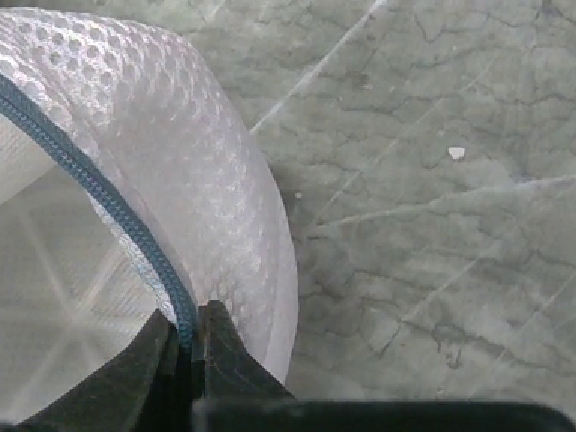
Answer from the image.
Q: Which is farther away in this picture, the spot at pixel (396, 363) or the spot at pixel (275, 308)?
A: the spot at pixel (396, 363)
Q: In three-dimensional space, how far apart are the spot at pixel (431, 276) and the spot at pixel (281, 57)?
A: around 0.083 m
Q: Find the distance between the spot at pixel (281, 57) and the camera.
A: around 0.210 m
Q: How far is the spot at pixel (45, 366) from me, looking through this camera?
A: around 0.217 m
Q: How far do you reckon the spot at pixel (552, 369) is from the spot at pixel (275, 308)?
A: around 0.084 m
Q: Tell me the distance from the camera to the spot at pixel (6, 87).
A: around 0.116 m
